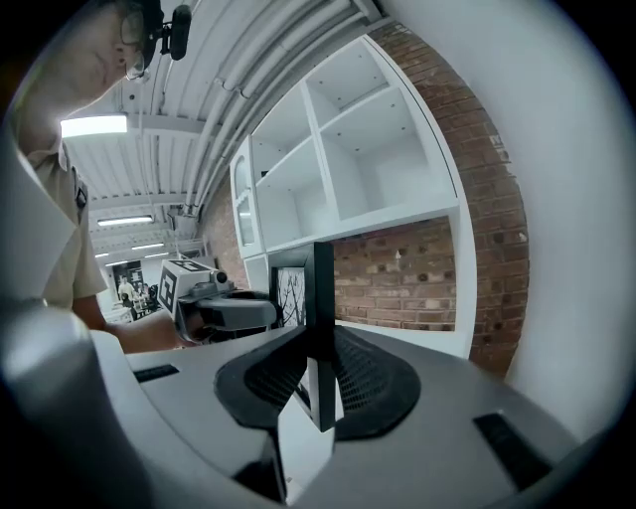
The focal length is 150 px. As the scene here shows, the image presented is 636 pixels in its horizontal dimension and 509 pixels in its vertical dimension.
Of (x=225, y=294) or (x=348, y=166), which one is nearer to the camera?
(x=225, y=294)

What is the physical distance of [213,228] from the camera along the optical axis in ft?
7.981

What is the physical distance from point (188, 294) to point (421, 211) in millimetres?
422

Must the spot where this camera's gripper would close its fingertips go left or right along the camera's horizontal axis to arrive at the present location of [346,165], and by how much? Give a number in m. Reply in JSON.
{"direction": "right", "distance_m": 0.094}

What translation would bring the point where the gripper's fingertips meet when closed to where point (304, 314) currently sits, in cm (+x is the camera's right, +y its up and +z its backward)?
(-0.6, 0.6, -0.5)

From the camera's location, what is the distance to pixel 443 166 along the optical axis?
0.749ft

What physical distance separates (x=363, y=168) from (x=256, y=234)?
555mm

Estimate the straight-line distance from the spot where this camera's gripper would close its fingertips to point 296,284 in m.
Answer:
0.034

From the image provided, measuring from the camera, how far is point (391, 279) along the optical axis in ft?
2.116

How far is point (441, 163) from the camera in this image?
231 mm

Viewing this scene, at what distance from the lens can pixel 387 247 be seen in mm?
638

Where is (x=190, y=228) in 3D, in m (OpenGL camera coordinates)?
(-3.612, 0.721, -3.341)

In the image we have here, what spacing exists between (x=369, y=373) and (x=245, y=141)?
1022mm

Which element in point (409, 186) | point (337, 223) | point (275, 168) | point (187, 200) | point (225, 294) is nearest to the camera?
point (225, 294)

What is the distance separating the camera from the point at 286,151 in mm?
831

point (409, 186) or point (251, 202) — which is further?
point (251, 202)

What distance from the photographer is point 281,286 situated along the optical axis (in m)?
0.139

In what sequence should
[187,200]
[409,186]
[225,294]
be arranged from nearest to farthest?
[225,294], [409,186], [187,200]

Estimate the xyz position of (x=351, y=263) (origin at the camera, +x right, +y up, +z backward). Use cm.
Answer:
(15.5, -5.0, -76.5)

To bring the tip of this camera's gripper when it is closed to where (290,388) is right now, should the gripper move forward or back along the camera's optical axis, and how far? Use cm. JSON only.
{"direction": "back", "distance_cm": 2.9}

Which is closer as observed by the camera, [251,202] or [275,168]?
[275,168]

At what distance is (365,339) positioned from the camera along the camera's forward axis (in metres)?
0.082

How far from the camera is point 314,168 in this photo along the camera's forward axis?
60.9cm

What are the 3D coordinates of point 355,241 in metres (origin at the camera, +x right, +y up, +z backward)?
(0.168, 0.065, -0.731)

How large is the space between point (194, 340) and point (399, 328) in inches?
30.56

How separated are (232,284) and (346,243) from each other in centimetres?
62.0
